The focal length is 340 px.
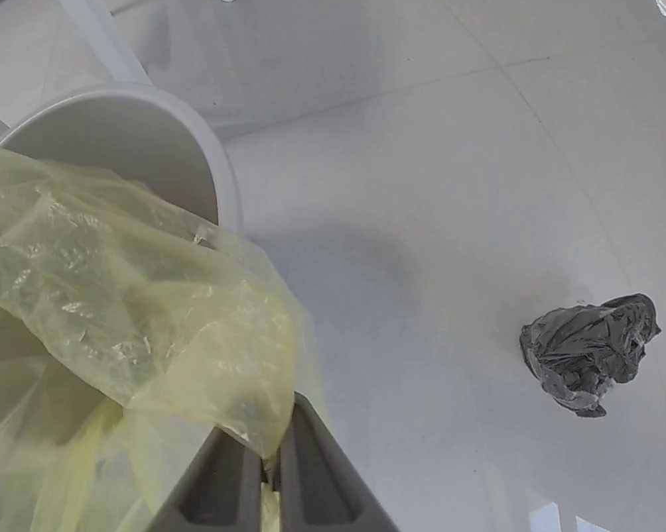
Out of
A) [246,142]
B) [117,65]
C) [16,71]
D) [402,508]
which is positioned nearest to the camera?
[117,65]

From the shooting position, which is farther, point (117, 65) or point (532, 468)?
point (532, 468)

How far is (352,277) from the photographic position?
1.281 ft

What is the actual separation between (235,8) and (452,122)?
454mm

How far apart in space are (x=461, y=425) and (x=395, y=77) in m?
0.457

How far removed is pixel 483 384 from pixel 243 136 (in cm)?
42.4

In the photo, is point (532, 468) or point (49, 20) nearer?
point (532, 468)

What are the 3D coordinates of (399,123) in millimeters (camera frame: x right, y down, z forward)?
(94, -188, 444)

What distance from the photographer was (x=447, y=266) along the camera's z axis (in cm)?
39.3

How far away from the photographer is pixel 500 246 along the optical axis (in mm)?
398

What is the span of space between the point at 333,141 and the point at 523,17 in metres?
0.469

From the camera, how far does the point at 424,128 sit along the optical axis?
0.441 meters

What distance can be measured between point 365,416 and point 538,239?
0.935 ft

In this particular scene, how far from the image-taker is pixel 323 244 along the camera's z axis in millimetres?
400

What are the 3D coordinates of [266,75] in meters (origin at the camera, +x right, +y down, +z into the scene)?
(-0.095, -0.290, 0.471)

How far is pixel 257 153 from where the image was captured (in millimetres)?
433

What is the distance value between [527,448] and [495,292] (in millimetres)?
173

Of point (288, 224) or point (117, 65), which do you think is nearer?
point (117, 65)

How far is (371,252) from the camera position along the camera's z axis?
39.7 cm

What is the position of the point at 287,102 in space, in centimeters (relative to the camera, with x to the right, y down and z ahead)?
(-6.0, -23.3, 45.5)

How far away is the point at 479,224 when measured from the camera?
40.5cm

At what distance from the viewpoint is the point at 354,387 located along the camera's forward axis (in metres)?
0.359

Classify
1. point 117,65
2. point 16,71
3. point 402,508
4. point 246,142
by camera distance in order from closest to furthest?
point 117,65 < point 402,508 < point 246,142 < point 16,71
